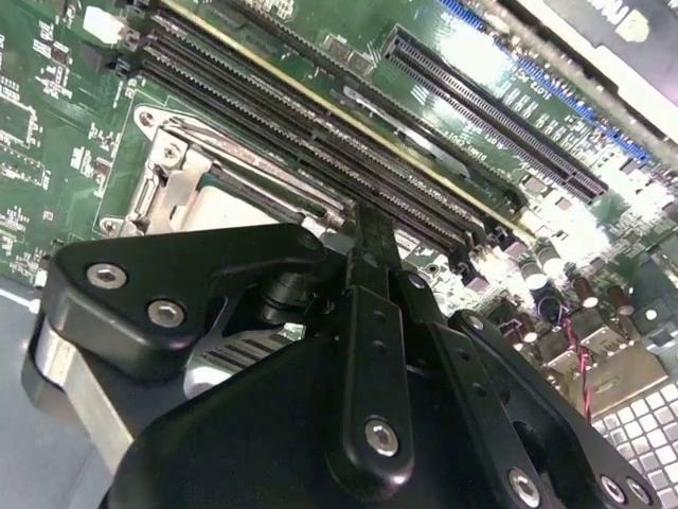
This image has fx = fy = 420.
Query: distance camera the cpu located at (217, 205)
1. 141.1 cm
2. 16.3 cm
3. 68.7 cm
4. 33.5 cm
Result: 2. 16.3 cm
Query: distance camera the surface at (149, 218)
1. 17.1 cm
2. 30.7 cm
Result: 1. 17.1 cm
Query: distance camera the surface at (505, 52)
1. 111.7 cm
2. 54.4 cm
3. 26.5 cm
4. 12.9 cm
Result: 4. 12.9 cm
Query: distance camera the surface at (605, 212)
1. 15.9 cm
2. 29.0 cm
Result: 1. 15.9 cm
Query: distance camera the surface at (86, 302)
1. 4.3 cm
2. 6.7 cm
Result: 2. 6.7 cm
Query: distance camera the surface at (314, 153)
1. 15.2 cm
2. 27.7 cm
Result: 1. 15.2 cm
